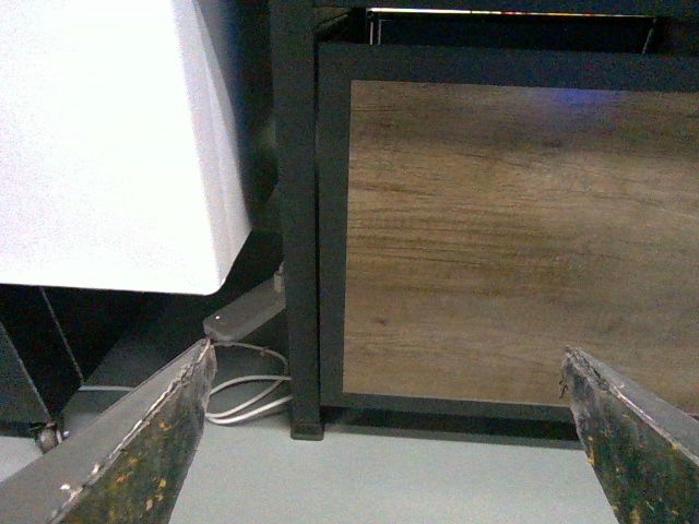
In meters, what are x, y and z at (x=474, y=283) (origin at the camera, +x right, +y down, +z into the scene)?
(0.141, 0.019, 0.488)

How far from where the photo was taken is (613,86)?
0.367m

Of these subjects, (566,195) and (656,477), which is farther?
(566,195)

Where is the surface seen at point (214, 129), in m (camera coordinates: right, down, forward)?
(-0.125, -0.127, 0.403)

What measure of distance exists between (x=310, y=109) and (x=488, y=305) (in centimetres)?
29.3

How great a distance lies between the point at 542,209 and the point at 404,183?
5.52 inches

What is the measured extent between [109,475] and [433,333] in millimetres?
494

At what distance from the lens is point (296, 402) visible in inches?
25.79

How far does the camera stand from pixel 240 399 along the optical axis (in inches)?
30.13

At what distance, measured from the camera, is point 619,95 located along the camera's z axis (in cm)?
37.2

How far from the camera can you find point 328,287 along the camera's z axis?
506 mm

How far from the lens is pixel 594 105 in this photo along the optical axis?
37.7 centimetres

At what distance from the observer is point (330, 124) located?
400 millimetres

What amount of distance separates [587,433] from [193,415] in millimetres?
84

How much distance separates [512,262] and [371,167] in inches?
7.32

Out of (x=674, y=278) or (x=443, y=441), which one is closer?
(x=674, y=278)

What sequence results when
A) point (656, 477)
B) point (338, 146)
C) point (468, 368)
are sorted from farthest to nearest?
1. point (468, 368)
2. point (338, 146)
3. point (656, 477)

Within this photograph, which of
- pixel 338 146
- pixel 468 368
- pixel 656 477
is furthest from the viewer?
pixel 468 368

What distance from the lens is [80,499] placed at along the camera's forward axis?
2.36 inches

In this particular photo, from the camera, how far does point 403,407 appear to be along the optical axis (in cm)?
62.0

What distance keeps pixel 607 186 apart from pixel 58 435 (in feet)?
2.739

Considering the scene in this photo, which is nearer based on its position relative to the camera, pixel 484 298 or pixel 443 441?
pixel 484 298

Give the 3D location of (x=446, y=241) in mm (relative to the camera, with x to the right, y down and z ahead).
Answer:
(103, -26, 460)
